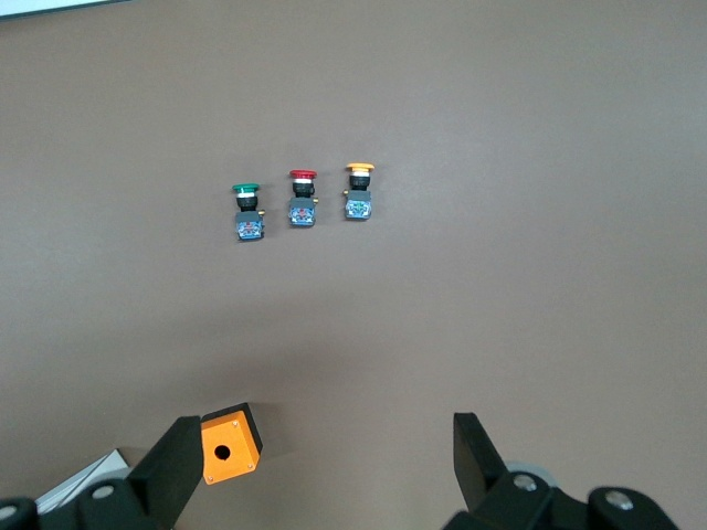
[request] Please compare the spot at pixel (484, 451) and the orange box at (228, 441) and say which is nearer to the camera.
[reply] The spot at pixel (484, 451).
